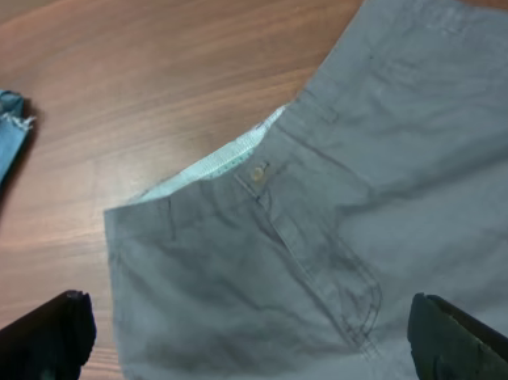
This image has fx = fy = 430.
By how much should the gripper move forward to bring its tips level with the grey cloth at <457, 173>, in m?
0.257 metres
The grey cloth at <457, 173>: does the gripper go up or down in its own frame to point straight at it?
down
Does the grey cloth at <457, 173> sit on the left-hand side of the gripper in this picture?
nope
